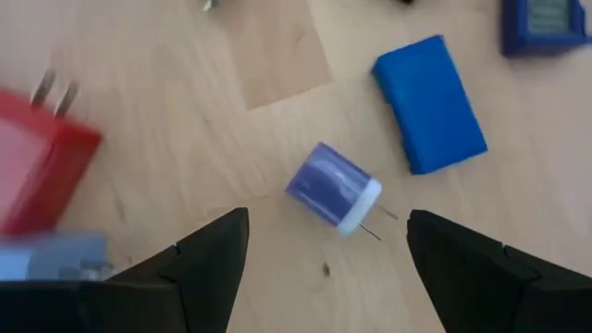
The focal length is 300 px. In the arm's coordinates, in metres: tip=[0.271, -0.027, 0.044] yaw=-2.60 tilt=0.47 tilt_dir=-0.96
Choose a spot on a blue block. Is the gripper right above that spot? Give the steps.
Blue block: at (430, 104)
Spot straight below the gripper: (325, 217)
Gap right in the picture ≈ 0.051 m
Gap up in the picture ≈ 0.052 m
Picture right, in the arm's axes = (cos(yaw), sin(yaw)) = (cos(-2.60), sin(-2.60)) = (-0.857, -0.516)
Picture up, in the arm's axes = (-sin(yaw), cos(yaw)) = (0.516, -0.857)
Move = gap right × picture right + gap up × picture up = 0.051 × (-0.857, -0.516) + 0.052 × (0.516, -0.857) = (-0.017, -0.071) m
New position = tip + move = (0.271, -0.027) + (-0.017, -0.071) = (0.254, -0.098) m
Distance to move = √((-0.017)² + (-0.071)²) = 0.073 m
Lined up (within 0.02 m)? 0.073 ≥ 0.02, so no
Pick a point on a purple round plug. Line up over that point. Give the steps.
Purple round plug: at (334, 200)
Spot straight below the gripper: (325, 217)
Gap right in the picture ≈ 0.003 m
Gap up in the picture ≈ 0.007 m
Picture right, in the arm's axes = (cos(yaw), sin(yaw)) = (cos(-2.60), sin(-2.60)) = (-0.857, -0.516)
Picture up, in the arm's axes = (-sin(yaw), cos(yaw)) = (0.516, -0.857)
Move = gap right × picture right + gap up × picture up = 0.003 × (-0.857, -0.516) + 0.007 × (0.516, -0.857) = (0.001, -0.008) m
New position = tip + move = (0.271, -0.027) + (0.001, -0.008) = (0.272, -0.035) m
Distance to move = √(0.001² + (-0.008)²) = 0.008 m
Lined up before the move (within 0.02 m)? 0.008 < 0.02, so yes
